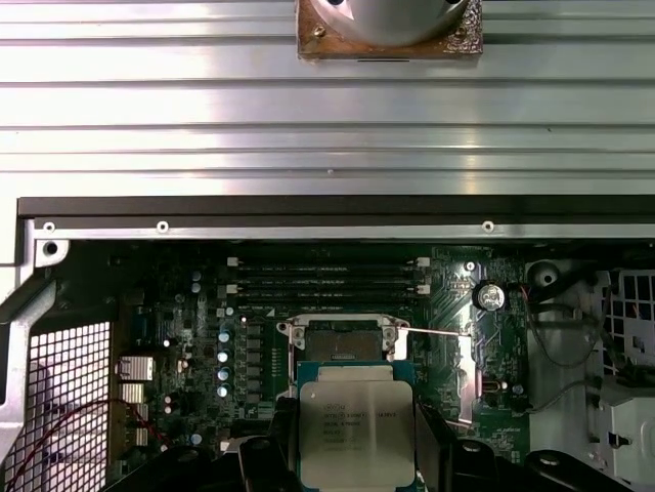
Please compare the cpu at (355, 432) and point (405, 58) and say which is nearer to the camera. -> Going with the cpu at (355, 432).
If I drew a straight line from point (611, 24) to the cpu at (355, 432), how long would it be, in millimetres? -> My estimate is 401 millimetres.
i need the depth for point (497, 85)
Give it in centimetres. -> Looks like 34.7 centimetres.
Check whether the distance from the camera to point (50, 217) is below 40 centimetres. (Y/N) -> Y
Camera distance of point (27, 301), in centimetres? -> I'd estimate 18.5 centimetres.
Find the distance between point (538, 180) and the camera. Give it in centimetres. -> 34.1 centimetres.
